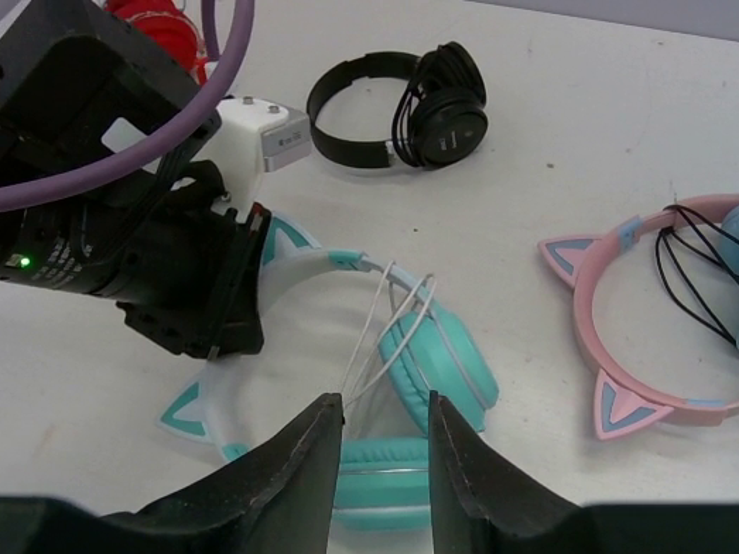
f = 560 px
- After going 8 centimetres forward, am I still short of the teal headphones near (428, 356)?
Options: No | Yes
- Yes
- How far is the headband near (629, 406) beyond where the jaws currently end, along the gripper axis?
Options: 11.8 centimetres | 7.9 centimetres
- 11.8 centimetres
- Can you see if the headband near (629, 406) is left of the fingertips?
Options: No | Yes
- No
